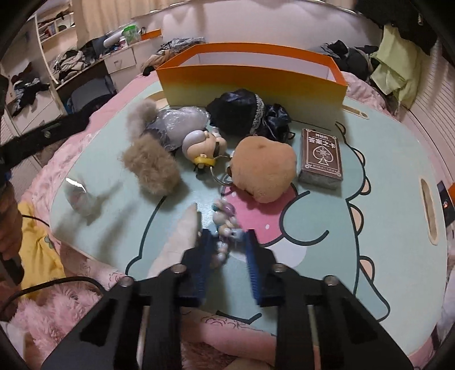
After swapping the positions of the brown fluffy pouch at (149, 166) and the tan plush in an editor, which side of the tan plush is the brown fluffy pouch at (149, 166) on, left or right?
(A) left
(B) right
(B) right
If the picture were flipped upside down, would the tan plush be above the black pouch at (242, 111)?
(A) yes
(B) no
(A) yes
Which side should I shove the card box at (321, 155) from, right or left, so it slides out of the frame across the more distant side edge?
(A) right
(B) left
(A) right
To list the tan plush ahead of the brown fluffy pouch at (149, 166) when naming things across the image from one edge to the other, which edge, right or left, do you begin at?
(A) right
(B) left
(A) right
